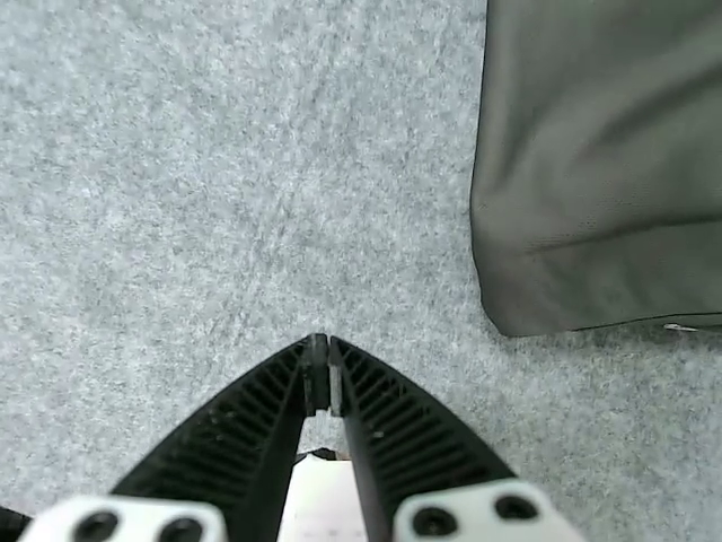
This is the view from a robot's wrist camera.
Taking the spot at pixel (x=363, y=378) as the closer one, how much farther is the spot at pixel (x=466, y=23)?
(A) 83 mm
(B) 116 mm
(B)
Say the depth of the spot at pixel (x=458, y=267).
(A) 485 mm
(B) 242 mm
(B)
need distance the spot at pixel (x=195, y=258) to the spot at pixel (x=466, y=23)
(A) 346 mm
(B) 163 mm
(B)
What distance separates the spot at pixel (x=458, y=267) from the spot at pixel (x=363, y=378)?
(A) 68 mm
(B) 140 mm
(B)
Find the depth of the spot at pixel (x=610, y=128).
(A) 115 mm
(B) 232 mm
(B)
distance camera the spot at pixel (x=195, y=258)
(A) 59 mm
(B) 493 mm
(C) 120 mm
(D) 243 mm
(D)
